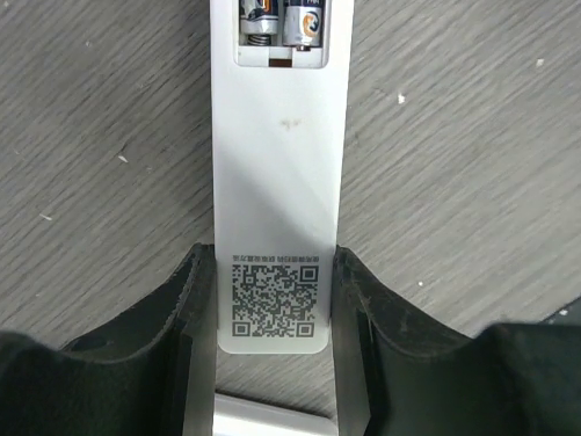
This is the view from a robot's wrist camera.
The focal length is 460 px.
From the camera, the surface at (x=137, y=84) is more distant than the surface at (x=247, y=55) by 3 cm.
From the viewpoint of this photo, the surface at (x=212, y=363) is 12 cm away.
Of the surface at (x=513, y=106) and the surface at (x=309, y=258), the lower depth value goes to the surface at (x=309, y=258).
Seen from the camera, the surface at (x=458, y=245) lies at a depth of 18 cm.
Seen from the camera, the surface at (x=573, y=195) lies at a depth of 18 cm.
